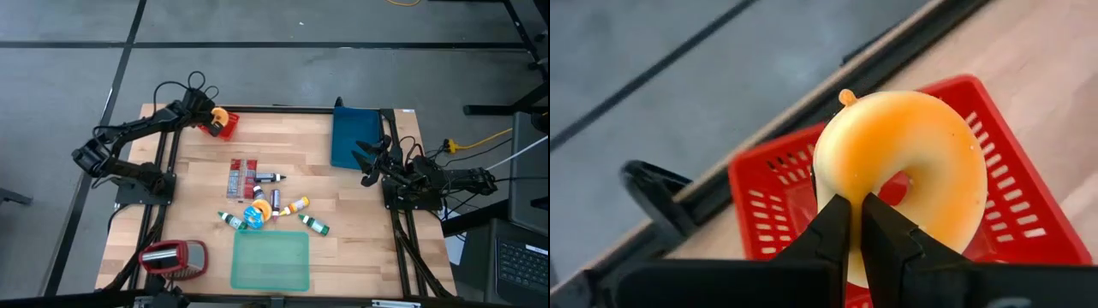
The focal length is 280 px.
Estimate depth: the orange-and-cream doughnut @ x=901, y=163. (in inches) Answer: 4.4 inches.
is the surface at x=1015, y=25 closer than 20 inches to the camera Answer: Yes.
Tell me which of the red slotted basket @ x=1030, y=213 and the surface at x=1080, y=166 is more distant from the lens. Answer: The surface at x=1080, y=166.
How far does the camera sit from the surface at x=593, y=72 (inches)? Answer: 55.0 inches.
